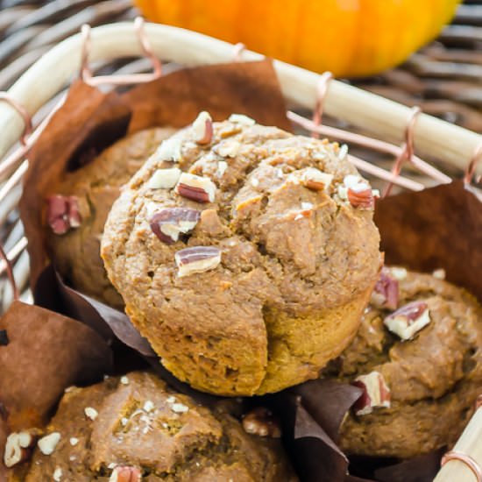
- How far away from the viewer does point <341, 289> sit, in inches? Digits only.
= 11.1
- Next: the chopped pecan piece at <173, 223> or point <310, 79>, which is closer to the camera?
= chopped pecan piece at <173, 223>
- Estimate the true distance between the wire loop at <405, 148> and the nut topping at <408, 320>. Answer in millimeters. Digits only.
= 60
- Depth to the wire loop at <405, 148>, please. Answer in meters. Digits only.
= 0.351
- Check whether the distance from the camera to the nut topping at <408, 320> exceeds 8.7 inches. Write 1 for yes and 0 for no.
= 1
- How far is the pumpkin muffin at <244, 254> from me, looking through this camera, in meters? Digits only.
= 0.281
